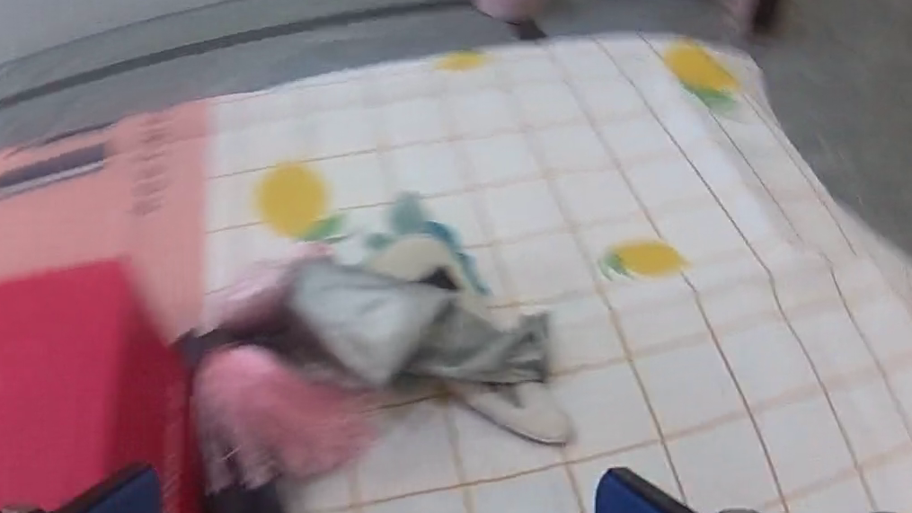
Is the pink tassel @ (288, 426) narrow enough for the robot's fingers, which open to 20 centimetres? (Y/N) Y
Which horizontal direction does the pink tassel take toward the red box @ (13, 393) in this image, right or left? left
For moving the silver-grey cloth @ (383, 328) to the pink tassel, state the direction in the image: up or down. down
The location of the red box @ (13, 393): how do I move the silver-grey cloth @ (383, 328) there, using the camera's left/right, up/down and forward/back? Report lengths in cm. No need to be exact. left 13 centimetres, down 2 centimetres, back 9 centimetres
